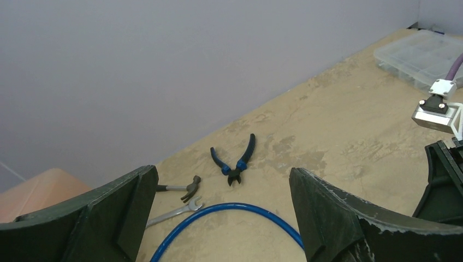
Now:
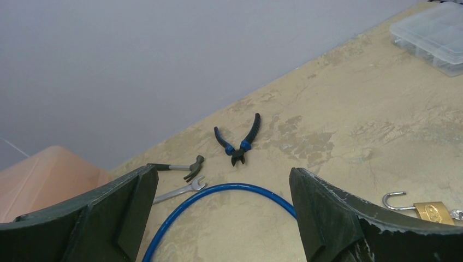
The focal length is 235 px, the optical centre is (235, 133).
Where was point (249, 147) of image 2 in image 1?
[245, 167]
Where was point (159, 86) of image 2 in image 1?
[157, 108]
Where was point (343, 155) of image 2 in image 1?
[336, 173]
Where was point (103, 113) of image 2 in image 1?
[101, 135]
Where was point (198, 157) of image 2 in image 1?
[195, 177]
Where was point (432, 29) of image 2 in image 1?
[411, 54]
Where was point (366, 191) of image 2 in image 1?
hidden
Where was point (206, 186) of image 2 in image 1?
[203, 206]
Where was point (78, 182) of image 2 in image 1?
hidden
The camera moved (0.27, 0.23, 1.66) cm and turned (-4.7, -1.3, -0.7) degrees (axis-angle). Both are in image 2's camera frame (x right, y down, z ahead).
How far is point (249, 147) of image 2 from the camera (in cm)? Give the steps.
In image 1: (245, 167)
Lens distortion: small
Corrected for the turn = (245, 167) rotated by (4.7, 1.3, 0.7) degrees = (250, 148)
Shift in x = 250 − 249 = 1 px, too small to triangulate
Depth by eye ≈ 50.6 cm
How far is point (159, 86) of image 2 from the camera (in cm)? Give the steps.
In image 1: (157, 108)
Lens distortion: small
Corrected for the turn = (157, 108) rotated by (4.7, 1.3, 0.7) degrees = (162, 88)
Shift in x = 162 − 159 = 3 px, too small to triangulate
Depth by eye ≈ 58.9 cm
